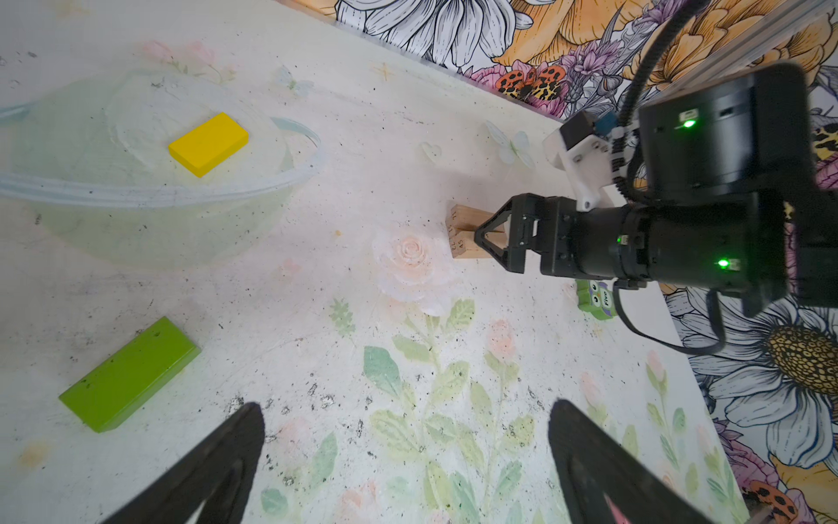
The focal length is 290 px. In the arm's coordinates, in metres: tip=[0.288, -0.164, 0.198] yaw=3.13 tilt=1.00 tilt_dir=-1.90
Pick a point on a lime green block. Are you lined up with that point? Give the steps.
Lime green block: at (129, 376)
Going straight down, the gripper lands at: (306, 414)
Gap right in the picture ≈ -0.114 m
Gap up in the picture ≈ 0.022 m
Picture right, in the arm's axes = (cos(yaw), sin(yaw)) = (cos(3.13), sin(3.13)) = (-1.000, 0.012)
Picture up, in the arm's axes = (-sin(yaw), cos(yaw)) = (-0.012, -1.000)
Move = gap right × picture right + gap up × picture up = -0.114 × (-1.000, 0.012) + 0.022 × (-0.012, -1.000) = (0.114, -0.023) m
Goal = tip + move = (0.288, -0.164) + (0.114, -0.023) = (0.402, -0.187) m
Distance to move = √(0.114² + (-0.023)²) = 0.116 m
Lined up (within 0.02 m)? 0.116 ≥ 0.02, so no
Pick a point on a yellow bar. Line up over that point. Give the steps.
Yellow bar: at (208, 143)
Going straight down, the gripper lands at: (306, 414)
Gap right in the picture ≈ -0.119 m
Gap up in the picture ≈ 0.210 m
Picture right, in the arm's axes = (cos(yaw), sin(yaw)) = (cos(3.13), sin(3.13)) = (-1.000, 0.012)
Picture up, in the arm's axes = (-sin(yaw), cos(yaw)) = (-0.012, -1.000)
Move = gap right × picture right + gap up × picture up = -0.119 × (-1.000, 0.012) + 0.210 × (-0.012, -1.000) = (0.116, -0.211) m
Goal = tip + move = (0.288, -0.164) + (0.116, -0.211) = (0.404, -0.375) m
Distance to move = √(0.116² + (-0.211)²) = 0.241 m
Lined up before the move (within 0.02 m)? 0.241 ≥ 0.02, so no
